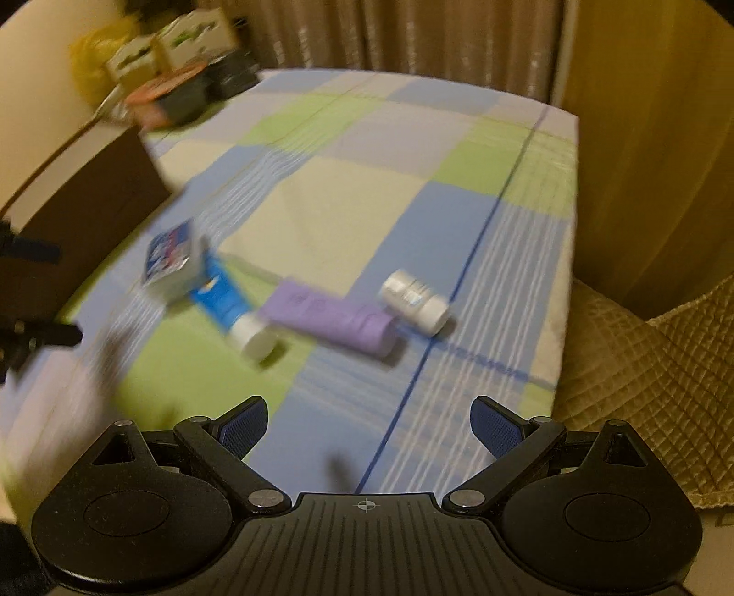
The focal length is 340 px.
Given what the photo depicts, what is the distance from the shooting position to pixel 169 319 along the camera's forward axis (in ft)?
0.93

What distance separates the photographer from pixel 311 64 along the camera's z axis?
1377 mm

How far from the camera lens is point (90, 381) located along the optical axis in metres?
0.26

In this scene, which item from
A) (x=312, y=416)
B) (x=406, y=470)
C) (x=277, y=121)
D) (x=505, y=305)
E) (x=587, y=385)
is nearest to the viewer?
(x=406, y=470)

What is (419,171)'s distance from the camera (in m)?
0.34

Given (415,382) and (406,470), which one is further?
(415,382)

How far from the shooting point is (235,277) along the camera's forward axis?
0.30 meters

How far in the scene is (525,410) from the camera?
207 mm

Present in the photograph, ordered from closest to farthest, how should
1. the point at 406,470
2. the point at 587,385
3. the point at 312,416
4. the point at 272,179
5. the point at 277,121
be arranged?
the point at 406,470
the point at 312,416
the point at 272,179
the point at 277,121
the point at 587,385

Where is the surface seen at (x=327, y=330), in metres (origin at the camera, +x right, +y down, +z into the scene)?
(-0.024, 0.010, 0.236)

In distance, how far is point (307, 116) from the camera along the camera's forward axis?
442 millimetres

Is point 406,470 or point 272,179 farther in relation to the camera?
point 272,179

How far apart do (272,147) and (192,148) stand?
6.34 inches

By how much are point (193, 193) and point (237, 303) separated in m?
0.23

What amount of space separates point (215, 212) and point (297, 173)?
0.10m

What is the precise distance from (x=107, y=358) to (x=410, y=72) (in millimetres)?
1573

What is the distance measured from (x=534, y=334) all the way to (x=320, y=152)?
318mm

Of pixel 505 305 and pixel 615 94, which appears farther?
pixel 615 94

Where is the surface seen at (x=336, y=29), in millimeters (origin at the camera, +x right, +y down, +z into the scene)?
(-123, -1360, 1193)

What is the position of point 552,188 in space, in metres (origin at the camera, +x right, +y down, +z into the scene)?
(0.206, -0.138, 0.312)

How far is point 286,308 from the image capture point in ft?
0.84

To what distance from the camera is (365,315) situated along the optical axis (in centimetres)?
22.9

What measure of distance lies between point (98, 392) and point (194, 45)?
4.411ft
